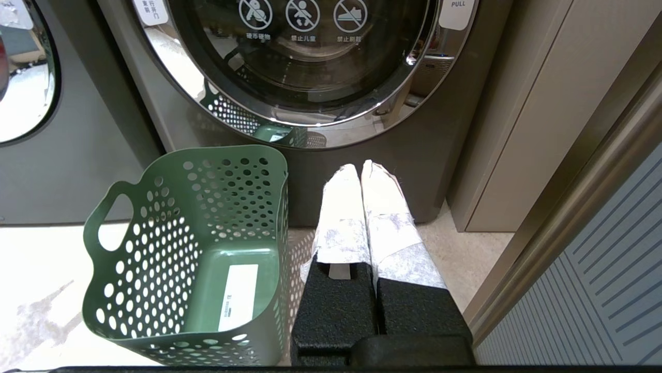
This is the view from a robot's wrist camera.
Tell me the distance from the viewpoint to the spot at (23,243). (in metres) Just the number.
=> 0.875
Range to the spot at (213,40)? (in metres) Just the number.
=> 0.552
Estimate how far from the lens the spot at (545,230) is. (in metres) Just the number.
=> 0.381
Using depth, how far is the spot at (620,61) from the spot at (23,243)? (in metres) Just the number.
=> 1.379
